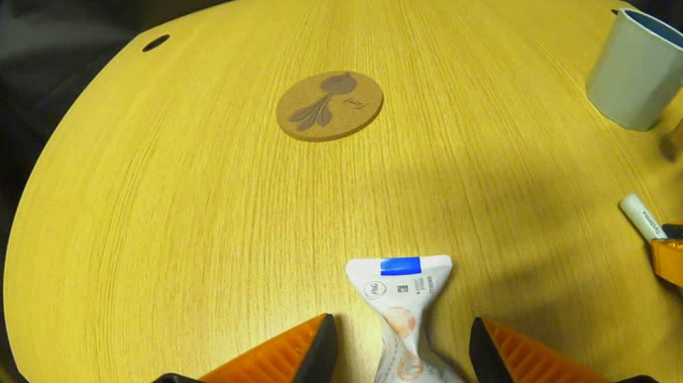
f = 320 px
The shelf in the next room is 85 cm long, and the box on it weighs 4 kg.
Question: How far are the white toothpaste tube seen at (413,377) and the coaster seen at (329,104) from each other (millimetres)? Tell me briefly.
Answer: Somewhere around 213 mm.

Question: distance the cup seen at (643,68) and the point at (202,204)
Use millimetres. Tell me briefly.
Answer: Straight line: 334 mm.

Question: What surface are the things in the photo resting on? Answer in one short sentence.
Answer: They are resting on a yellowish wooden table.

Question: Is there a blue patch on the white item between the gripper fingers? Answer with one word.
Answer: Yes

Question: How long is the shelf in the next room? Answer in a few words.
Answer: 85 cm long

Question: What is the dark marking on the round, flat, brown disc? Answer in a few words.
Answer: A round shape with leaves

